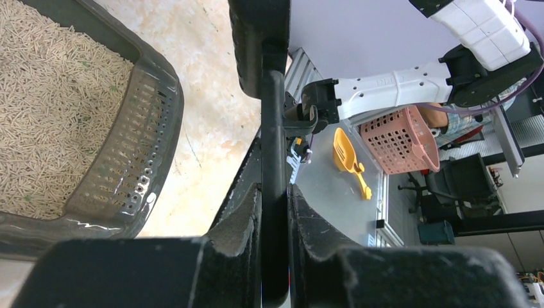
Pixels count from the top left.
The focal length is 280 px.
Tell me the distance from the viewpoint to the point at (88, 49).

Approx. 32.8 cm

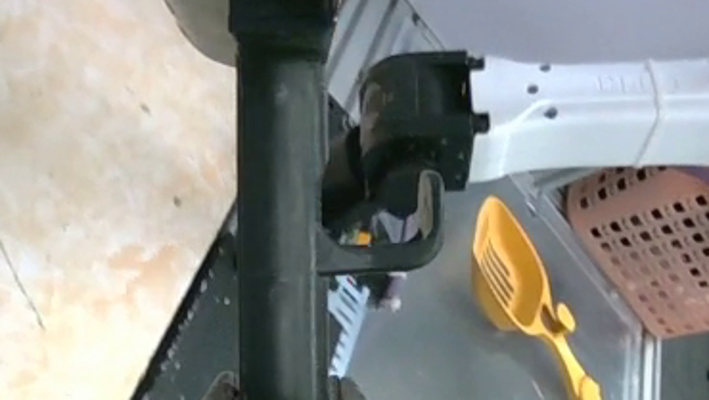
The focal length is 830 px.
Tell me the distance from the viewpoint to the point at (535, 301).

Approx. 77.5 cm

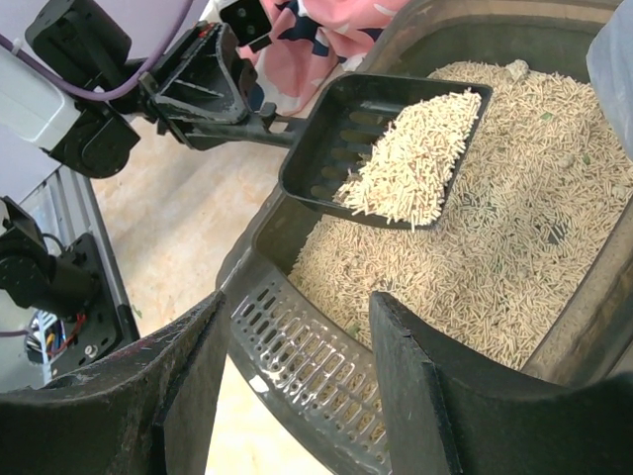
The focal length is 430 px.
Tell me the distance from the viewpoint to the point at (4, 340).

Approx. 56.6 cm

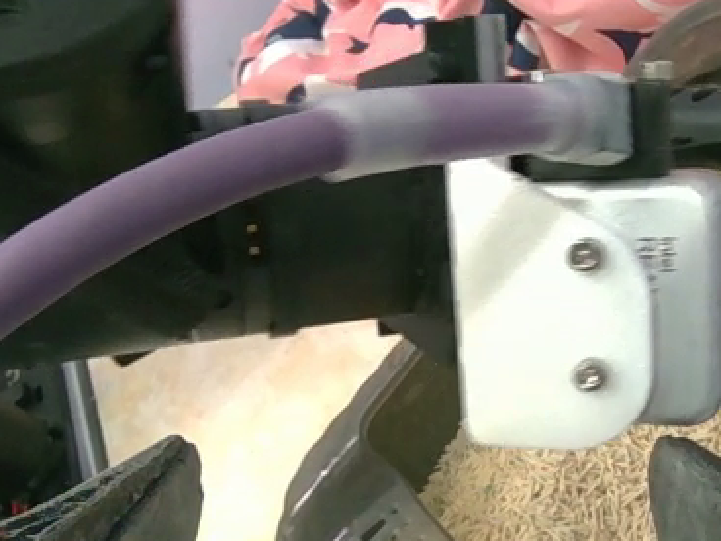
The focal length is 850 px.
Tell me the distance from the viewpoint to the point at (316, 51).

Approx. 65.1 cm

